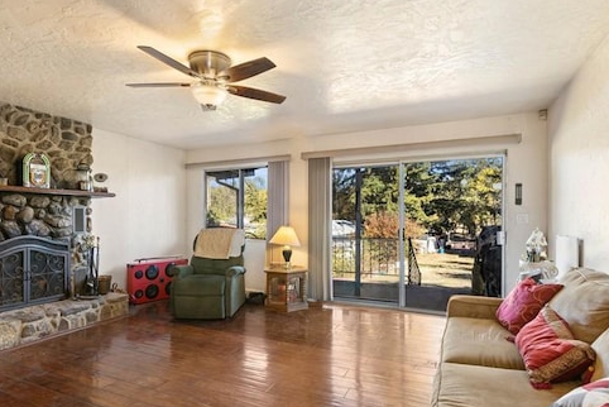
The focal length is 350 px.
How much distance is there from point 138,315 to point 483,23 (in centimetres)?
455

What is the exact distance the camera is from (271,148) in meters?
5.38

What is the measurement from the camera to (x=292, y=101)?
3.63 meters

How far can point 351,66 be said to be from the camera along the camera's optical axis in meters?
2.83

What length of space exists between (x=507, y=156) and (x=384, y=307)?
240 centimetres

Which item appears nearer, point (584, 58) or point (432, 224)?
point (584, 58)

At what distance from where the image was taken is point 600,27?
7.72 feet

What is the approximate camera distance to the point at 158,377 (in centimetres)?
252

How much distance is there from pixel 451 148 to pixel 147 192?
14.4 feet

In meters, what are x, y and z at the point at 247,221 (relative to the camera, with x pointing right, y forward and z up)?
(-0.98, 5.79, -0.32)

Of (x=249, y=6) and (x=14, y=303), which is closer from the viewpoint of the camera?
(x=249, y=6)

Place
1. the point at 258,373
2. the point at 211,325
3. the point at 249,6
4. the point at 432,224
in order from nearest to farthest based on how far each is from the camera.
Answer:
the point at 249,6
the point at 258,373
the point at 211,325
the point at 432,224

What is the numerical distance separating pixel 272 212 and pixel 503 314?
3509 millimetres

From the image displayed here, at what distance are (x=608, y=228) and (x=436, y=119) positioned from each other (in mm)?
2302

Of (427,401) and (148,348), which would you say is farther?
(148,348)

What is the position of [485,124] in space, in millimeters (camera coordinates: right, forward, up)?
(2119, 4297, 911)

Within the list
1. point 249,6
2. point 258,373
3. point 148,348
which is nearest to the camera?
point 249,6

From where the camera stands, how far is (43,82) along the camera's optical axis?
304 centimetres

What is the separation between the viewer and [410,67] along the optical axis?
2.88 m

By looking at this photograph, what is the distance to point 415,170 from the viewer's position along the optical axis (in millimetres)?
4830

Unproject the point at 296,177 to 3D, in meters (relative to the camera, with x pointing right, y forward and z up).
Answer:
(-0.14, 5.21, 0.37)

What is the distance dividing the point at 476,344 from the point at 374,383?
0.82 m

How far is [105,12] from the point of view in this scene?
2.04m
